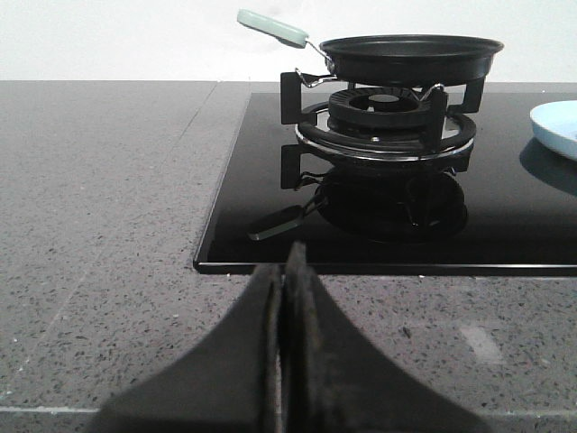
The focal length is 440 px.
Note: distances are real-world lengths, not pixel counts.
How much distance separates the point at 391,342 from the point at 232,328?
13.6 cm

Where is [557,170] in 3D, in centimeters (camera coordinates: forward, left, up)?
(37.1, -22.3, 2.1)

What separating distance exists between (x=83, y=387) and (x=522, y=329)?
0.639 feet

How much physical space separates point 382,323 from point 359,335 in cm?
13.6

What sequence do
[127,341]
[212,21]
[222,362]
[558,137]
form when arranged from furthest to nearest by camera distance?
1. [212,21]
2. [558,137]
3. [127,341]
4. [222,362]

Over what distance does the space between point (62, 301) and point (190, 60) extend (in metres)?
0.543

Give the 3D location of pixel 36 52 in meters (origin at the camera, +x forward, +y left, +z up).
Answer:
(0.690, 0.391, 0.222)

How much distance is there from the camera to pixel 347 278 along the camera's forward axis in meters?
0.244

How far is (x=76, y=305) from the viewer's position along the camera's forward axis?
0.735ft

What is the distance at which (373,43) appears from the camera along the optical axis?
48.7 cm

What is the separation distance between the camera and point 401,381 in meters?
0.068

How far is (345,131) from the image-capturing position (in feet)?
1.388

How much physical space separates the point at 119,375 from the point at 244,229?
12.1 centimetres

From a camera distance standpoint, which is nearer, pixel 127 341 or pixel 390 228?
pixel 127 341

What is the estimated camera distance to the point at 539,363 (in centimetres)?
19.1

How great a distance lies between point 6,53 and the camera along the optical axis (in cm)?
69.0

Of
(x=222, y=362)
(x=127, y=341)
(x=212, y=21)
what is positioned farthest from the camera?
(x=212, y=21)

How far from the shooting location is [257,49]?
0.691 m

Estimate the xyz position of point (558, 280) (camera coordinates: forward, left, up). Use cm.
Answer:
(24.4, -14.7, -4.6)

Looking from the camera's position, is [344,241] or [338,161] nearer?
[344,241]

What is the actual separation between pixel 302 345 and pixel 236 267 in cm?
16.4

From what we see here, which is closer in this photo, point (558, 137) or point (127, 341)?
point (127, 341)

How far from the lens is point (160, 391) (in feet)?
0.196
